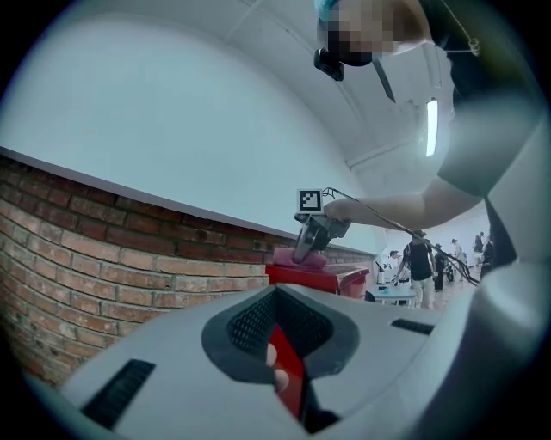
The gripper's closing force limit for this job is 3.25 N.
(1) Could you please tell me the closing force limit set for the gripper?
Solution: The gripper's closing force limit is 3.25 N.
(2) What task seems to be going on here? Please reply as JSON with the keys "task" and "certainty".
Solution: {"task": "a person is using hand-held grippers to handle red and pink items", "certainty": "moderate"}
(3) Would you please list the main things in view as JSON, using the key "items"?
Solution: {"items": ["gripper jaws", "second hand-held gripper", "square black-and-white marker", "red object with a pink item on top", "red item with pale spots", "brick wall", "white upper wall", "ceiling light", "cable", "person in the foreground", "people in the background"]}
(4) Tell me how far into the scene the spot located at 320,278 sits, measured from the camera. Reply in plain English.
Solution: The camera is 22.4 centimeters from the spot located at 320,278.
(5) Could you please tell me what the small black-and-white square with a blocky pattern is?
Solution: It is a printed fiducial marker, attached to the other hand-held gripper.
